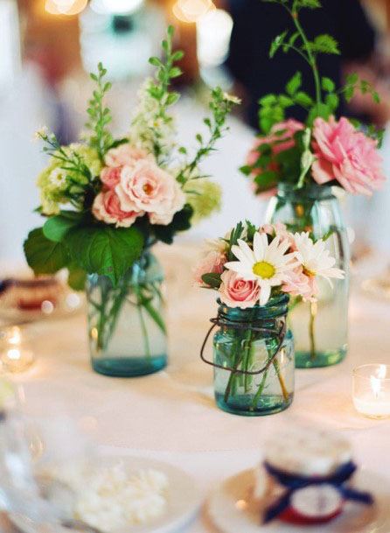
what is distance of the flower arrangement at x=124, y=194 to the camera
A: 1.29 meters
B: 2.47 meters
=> A
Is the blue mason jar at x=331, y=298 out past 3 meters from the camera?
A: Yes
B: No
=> B
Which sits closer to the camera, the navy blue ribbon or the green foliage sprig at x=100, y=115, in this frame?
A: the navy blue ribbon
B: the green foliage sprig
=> A
